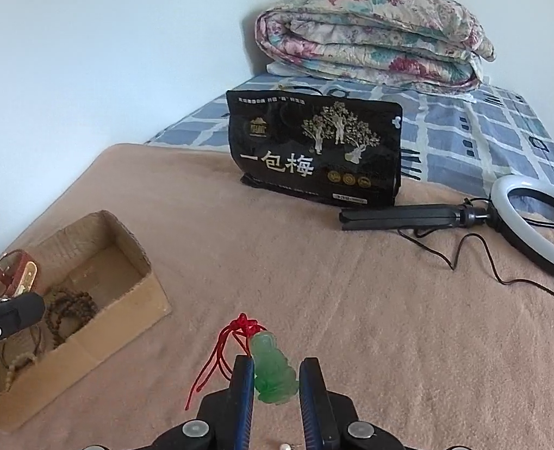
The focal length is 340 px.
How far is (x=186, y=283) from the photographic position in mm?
363

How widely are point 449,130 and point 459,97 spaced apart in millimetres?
317

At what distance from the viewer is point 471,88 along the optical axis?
2.818 ft

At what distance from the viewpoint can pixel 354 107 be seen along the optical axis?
0.37 m

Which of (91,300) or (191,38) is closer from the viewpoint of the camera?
(91,300)

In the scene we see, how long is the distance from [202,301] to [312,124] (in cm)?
25.0

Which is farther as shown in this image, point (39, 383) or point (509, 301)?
point (509, 301)

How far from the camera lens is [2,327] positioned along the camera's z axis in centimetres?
12.7

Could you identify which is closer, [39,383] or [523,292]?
[39,383]

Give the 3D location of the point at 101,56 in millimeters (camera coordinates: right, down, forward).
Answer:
(-358, -371, 570)

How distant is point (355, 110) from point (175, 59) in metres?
0.61

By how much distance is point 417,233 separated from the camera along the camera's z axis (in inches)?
15.97

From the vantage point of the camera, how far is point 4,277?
0.566ft

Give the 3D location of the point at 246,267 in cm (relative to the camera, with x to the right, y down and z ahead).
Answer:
(-3.5, 4.8, 37.7)

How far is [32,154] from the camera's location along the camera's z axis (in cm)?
48.9

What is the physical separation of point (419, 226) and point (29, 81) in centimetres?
67.5

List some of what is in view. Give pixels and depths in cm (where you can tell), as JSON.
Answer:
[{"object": "black snack bag", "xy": [315, 152], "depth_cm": 42.3}, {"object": "folded quilt", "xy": [371, 42], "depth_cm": 89.4}, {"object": "tripod", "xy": [414, 217], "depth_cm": 39.7}, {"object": "green jade pendant", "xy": [274, 370], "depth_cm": 11.6}, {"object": "red cord", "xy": [216, 356]}, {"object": "box", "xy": [127, 312], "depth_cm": 28.3}]

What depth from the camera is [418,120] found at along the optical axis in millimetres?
739
